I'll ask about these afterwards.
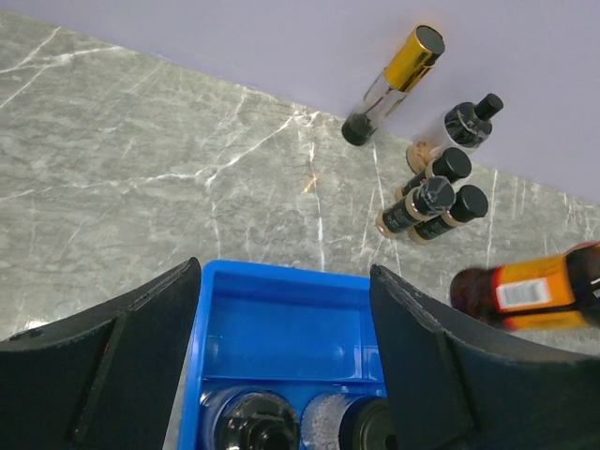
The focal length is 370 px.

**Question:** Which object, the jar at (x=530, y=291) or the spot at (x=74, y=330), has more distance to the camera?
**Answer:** jar at (x=530, y=291)

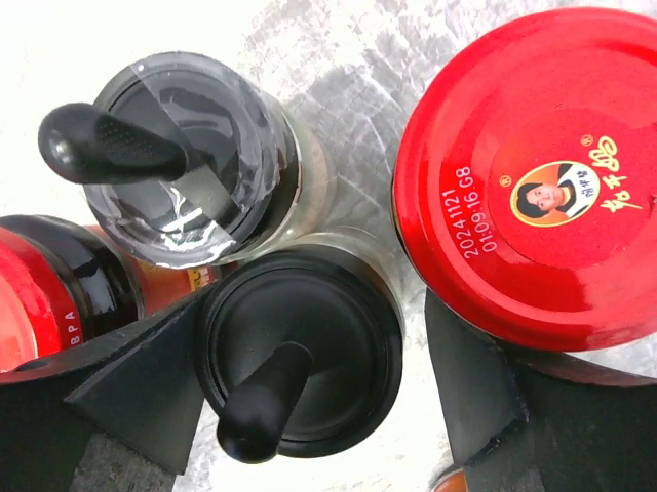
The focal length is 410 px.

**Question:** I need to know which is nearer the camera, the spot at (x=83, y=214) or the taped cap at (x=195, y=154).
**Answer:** taped cap at (x=195, y=154)

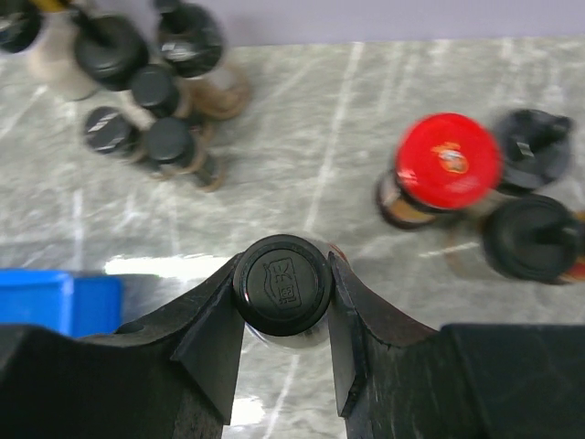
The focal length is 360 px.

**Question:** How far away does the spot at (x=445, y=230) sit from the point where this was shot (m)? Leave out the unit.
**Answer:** 0.363

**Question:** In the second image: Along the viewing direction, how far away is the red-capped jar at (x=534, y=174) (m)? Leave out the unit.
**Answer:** 0.075

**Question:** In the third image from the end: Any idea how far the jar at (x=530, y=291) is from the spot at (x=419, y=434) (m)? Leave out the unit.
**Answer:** 0.244

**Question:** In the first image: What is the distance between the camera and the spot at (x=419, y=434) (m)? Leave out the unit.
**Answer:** 0.088

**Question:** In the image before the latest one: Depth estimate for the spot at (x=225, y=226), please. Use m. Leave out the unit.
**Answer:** 0.113

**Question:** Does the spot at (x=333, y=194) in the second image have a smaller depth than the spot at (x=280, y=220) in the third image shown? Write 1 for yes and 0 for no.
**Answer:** 1

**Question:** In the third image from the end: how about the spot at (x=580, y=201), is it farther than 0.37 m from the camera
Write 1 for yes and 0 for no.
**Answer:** 1

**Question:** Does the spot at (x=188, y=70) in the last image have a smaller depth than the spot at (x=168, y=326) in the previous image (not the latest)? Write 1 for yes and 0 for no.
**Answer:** 0

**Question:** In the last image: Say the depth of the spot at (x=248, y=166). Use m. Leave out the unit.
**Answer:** 0.388

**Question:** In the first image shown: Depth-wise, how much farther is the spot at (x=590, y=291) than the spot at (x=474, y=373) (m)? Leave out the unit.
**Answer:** 0.188

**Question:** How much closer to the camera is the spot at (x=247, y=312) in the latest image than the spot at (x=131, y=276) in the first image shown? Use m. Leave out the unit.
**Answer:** 0.244

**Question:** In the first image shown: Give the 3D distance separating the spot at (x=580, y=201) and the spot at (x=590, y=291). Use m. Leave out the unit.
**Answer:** 0.540

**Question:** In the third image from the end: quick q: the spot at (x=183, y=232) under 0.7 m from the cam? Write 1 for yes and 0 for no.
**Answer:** 1

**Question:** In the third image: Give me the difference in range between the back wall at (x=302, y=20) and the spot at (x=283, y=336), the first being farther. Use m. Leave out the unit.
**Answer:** 0.258

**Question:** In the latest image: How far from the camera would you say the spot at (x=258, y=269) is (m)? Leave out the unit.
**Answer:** 0.117

